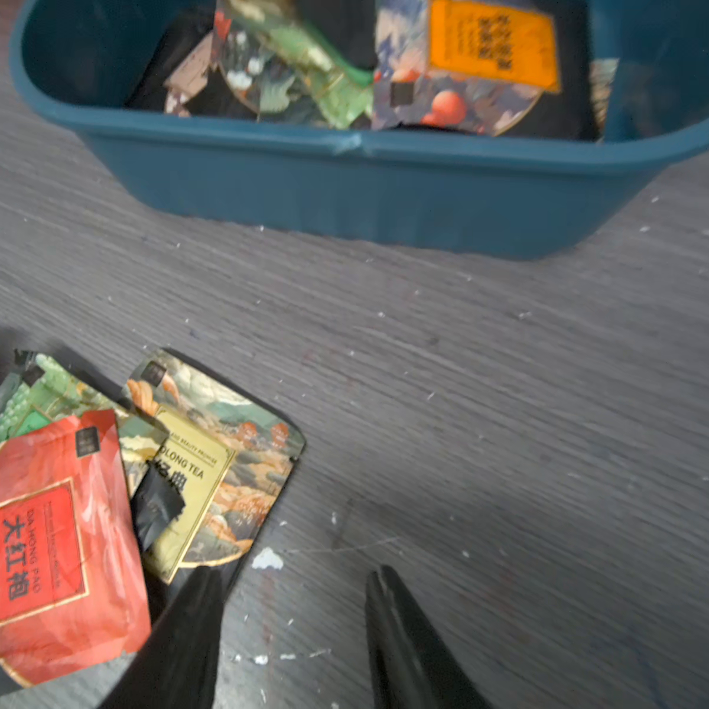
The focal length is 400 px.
For the teal storage box at x=367, y=184, what's the left/right correction for the gripper? In meters, please.
0.020 meters right.
Would a 0.05 meters advance of the TCP along its approach vector fall short of the teal storage box at x=367, y=184?
(a) Yes
(b) No
(a)
Would you say the end effector should go up or down, in its camera view, to point directly at the teal storage box at x=367, y=184?
(a) up
(b) down
(a)
